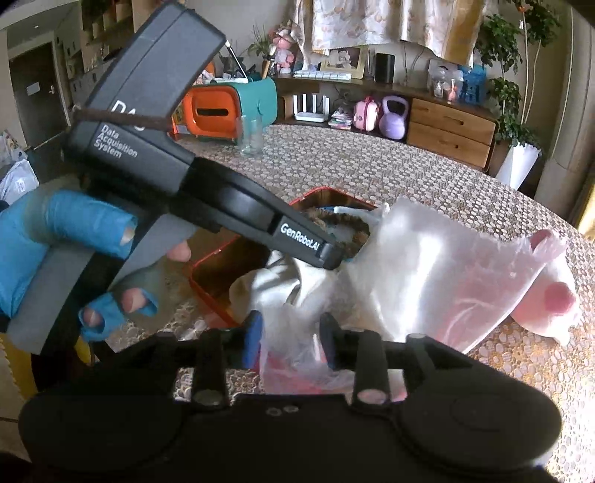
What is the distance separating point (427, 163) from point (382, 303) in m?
0.463

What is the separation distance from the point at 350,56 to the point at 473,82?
0.847 metres

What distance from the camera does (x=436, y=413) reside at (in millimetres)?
46

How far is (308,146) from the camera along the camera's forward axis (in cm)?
56.0

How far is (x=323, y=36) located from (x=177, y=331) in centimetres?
193.6

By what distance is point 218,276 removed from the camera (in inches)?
9.71

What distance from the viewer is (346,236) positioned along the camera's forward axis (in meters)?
0.238

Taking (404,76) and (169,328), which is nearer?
(169,328)

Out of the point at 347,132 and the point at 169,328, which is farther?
the point at 347,132

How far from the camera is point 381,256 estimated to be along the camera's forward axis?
0.192m

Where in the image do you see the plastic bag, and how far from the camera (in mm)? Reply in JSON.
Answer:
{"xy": [439, 275], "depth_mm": 175}

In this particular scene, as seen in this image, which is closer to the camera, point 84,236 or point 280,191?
point 84,236

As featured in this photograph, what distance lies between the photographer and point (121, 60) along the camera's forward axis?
0.238 ft

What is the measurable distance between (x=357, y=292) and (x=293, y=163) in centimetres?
37.0

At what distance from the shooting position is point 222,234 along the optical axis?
34.5cm

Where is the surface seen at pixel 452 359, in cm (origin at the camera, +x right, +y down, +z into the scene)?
(4.9, 3.3, 7.1)

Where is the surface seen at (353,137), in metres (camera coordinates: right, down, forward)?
(0.147, -0.278, 0.610)

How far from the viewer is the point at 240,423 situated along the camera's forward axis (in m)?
0.049
